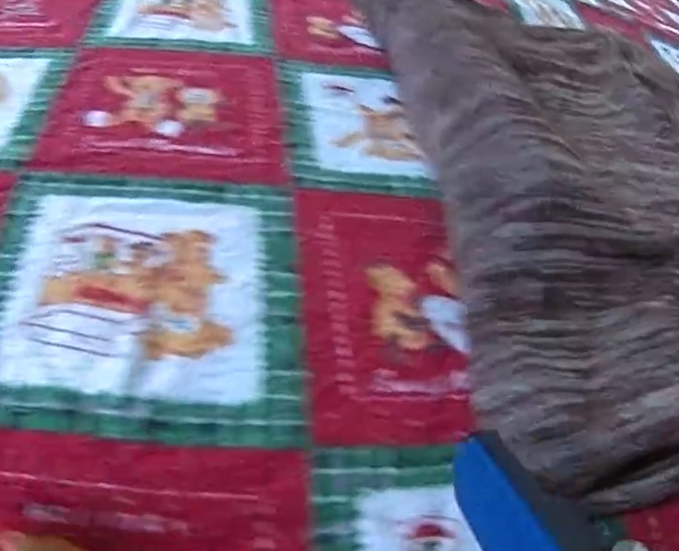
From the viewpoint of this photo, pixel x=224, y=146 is 8 in away.
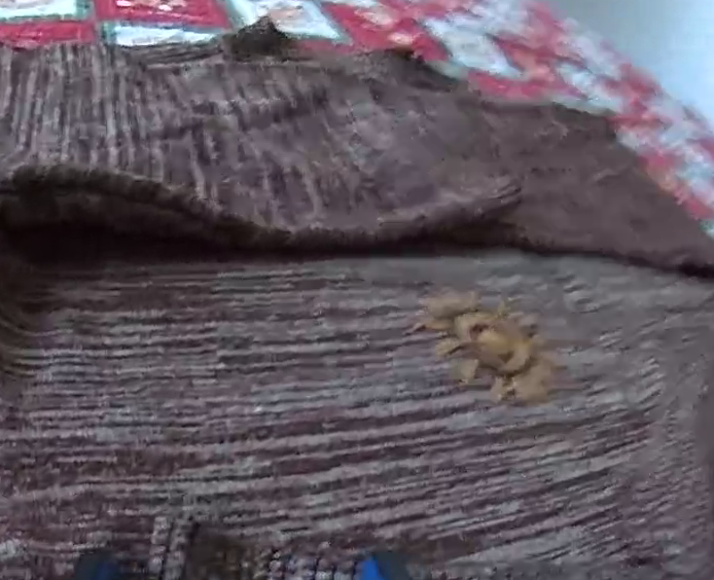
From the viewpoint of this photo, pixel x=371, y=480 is 6 in away.
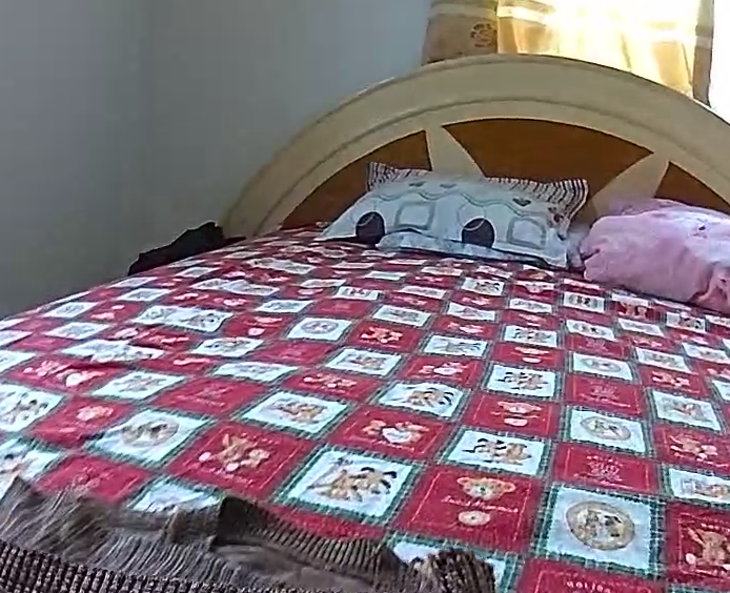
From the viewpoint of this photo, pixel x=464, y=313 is 39 in away.
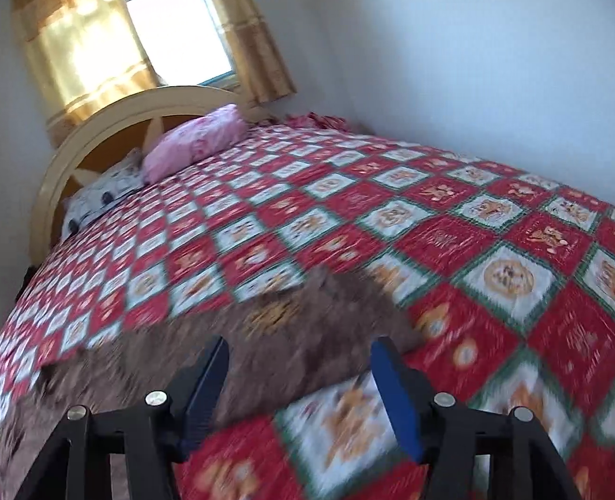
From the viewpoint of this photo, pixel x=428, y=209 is 15 in away.
